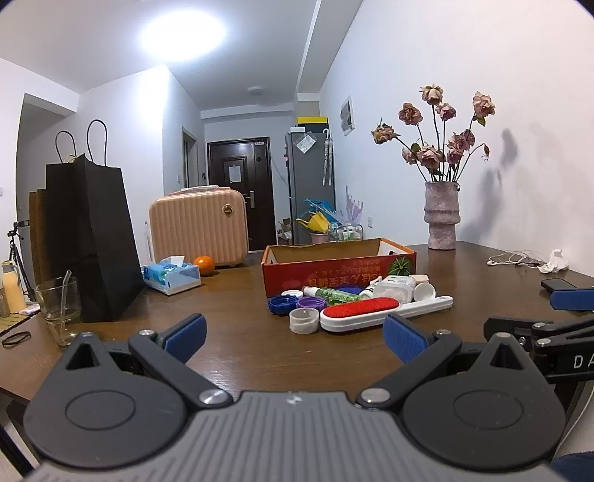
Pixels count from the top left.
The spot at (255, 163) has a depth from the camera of 195 in.
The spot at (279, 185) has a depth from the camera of 198 in.
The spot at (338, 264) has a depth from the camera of 21 in.
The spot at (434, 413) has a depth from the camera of 2 in.
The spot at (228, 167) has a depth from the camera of 193 in.
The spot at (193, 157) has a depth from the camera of 163 in.
